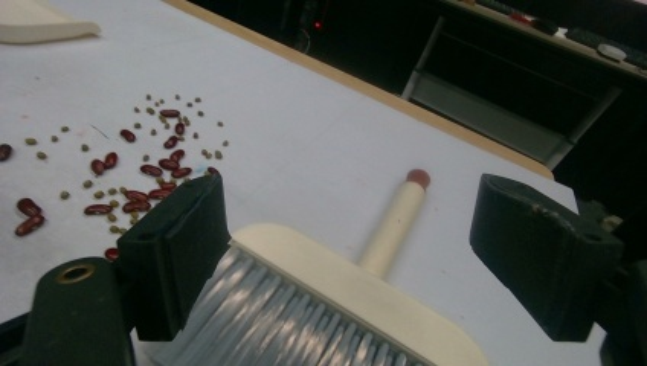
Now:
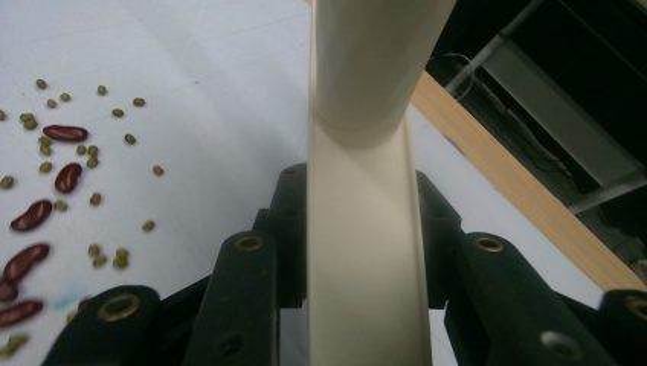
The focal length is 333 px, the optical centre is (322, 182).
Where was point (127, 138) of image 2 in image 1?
[199, 113]
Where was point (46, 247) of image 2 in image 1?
[183, 151]
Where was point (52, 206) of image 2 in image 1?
[177, 139]
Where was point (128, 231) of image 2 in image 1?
[216, 145]
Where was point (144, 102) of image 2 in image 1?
[200, 100]
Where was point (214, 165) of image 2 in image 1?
[247, 120]
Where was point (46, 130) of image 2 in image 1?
[161, 112]
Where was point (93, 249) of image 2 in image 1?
[204, 152]
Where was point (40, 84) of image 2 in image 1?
[148, 98]
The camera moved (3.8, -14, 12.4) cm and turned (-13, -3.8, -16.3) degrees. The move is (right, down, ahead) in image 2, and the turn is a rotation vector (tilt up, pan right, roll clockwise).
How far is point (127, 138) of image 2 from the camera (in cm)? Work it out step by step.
Same point in image 1: (199, 113)
Lens distortion: small
Without the rotation = (199, 113) rotated by (13, 3.8, 16.3) degrees = (251, 0)
Parallax in y = 0 - 138 = -138 px
Pixels from centre = 0 - 182 = -182 px
Depth = (focal length · move down - pixels from centre · move ahead) / parallax = (333 · (-14) - (-182) · 12.4) / (-138) = (-4662 - (-2256.8)) / (-138) = -2405.2 / (-138) = 17.4 cm
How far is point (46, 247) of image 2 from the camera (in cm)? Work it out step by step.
Same point in image 1: (183, 151)
Lens distortion: small
Without the rotation = (183, 151) rotated by (13, 3.8, 16.3) degrees = (226, 37)
Parallax in y = 37 - 247 = -210 px
Pixels from centre = 37 - 182 = -145 px
Depth = (focal length · move down - pixels from centre · move ahead) / parallax = (333 · (-14) - (-145) · 12.4) / (-210) = (-4662 - (-1798)) / (-210) = -2864 / (-210) = 13.6 cm
